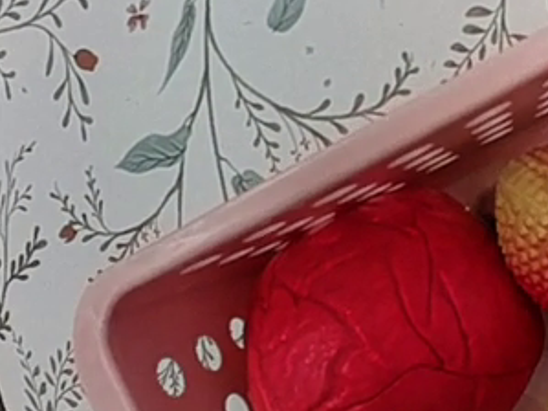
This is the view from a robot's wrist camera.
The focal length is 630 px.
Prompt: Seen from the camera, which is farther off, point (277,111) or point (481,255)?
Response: point (277,111)

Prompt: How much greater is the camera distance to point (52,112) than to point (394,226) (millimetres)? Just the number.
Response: 98

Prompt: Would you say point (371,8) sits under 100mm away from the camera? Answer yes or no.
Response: no

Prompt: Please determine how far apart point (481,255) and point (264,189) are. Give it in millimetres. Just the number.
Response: 47

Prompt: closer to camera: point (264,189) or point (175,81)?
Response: point (264,189)

